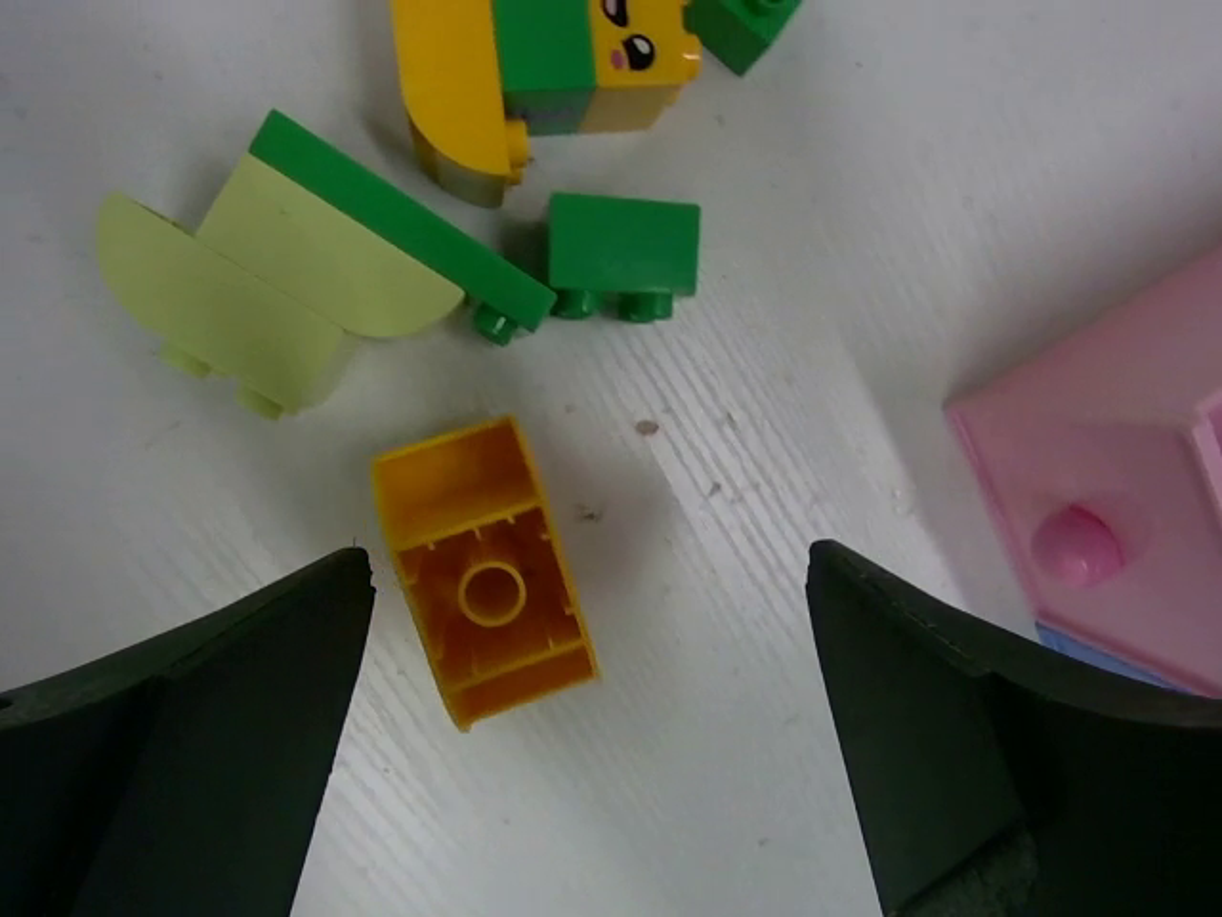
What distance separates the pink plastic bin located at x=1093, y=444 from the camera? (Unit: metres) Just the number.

0.162

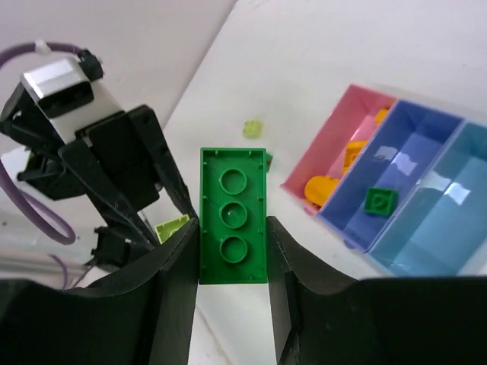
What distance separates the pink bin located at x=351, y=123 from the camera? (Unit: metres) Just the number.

0.427

